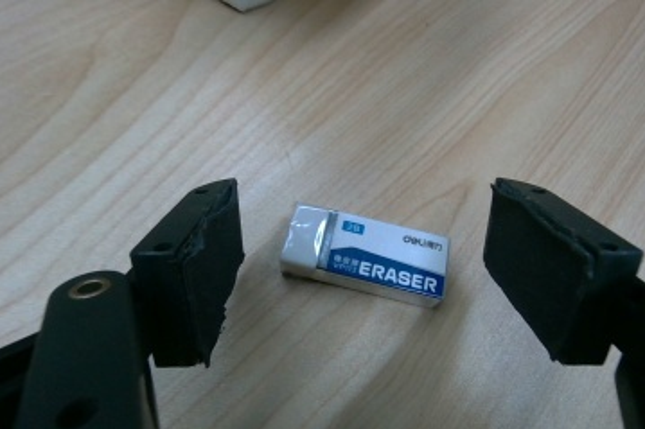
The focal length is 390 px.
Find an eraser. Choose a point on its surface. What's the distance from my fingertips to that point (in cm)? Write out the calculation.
Where the fingertips would meet: at (372, 222), depth ≈ 11.2 cm
Eraser: at (360, 253), depth ≈ 10.1 cm
Ahead = object depth - fingertip depth = 10.1 - 11.2 = -1.1 cm
Right of the fingertips ≈ -0.4 cm
Down from the fingertips ≈ 0.8 cm
Total distance = √(ahead² + right² + down²) = √((-1.1)² + (-0.4)² + 0.8²) = 1.4 cm
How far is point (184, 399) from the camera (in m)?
0.09
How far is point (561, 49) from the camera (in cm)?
15.7
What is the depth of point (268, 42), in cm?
14.6
